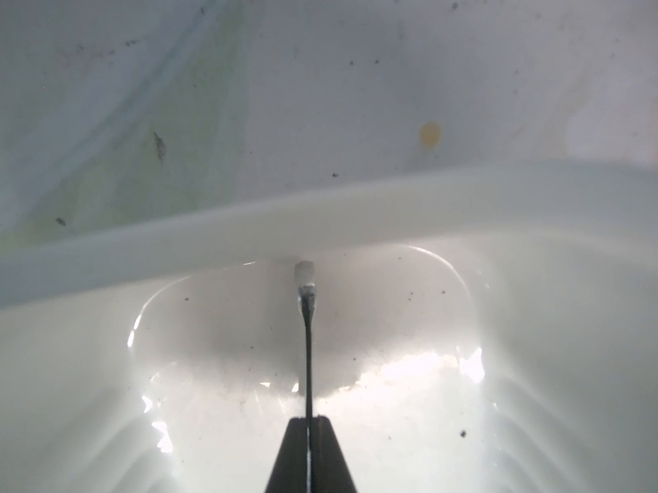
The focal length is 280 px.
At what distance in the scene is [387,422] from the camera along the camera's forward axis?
0.352ft

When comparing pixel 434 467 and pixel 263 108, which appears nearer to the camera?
pixel 263 108

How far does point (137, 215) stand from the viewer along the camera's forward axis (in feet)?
0.296

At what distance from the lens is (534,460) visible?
107 mm

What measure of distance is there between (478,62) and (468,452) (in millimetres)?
127

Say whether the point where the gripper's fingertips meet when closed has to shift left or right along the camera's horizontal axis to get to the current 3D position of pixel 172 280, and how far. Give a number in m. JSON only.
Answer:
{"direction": "left", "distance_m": 0.049}

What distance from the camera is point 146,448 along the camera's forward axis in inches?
4.24

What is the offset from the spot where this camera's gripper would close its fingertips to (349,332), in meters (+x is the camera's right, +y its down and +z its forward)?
(0.014, -0.025, 0.006)

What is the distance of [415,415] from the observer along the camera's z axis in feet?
0.348

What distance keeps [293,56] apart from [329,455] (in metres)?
0.103

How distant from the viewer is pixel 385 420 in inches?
4.21

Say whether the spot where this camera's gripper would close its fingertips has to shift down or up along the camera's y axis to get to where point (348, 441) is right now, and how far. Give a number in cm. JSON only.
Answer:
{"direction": "down", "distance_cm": 2.0}

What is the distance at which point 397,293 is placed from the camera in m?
0.095

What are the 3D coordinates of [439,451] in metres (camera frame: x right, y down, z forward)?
(0.043, 0.076, 0.110)

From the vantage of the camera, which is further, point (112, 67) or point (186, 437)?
point (186, 437)

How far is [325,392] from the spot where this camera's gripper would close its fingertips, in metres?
0.013

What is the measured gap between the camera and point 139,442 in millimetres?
106

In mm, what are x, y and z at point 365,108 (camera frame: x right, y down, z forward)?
(10, -37, 83)

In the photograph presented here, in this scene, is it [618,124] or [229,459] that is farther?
[229,459]

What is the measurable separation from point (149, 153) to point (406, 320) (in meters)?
0.099

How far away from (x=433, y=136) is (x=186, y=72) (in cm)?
7.5

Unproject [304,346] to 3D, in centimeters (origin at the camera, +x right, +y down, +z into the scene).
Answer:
(-0.9, 3.5, 10.0)

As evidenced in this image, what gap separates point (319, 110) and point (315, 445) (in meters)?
0.090

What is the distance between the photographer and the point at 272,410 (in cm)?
10.7

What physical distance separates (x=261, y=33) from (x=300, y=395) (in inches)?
4.47
